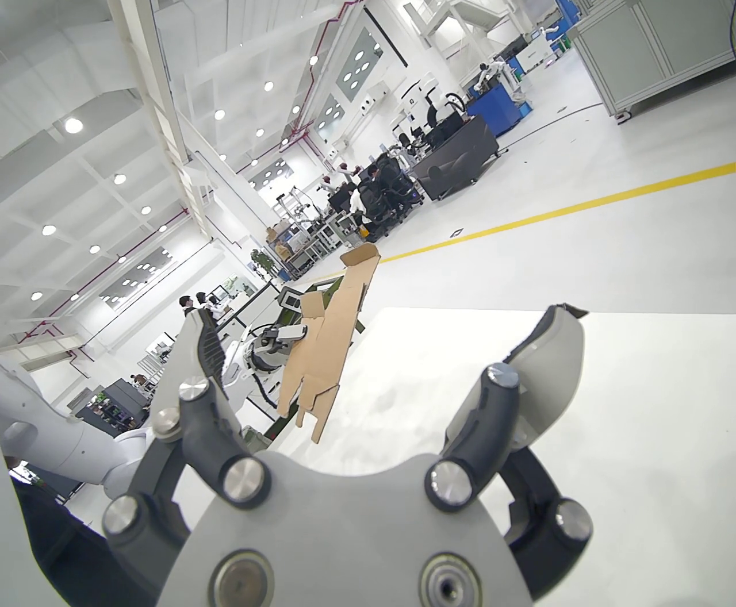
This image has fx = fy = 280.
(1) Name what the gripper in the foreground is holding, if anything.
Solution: nothing
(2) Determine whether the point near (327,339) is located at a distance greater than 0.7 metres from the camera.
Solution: No.
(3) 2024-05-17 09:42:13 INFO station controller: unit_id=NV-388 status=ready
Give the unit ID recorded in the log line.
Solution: NV-388
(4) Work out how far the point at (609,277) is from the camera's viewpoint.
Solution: Roughly 1.11 metres.
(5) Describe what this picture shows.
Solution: A wrist-camera view of a bright, white industrial workspace, with a robot gripper over a white table, brown cardboard near another robot arm, and people and equipment in the background.
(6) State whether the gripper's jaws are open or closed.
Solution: open
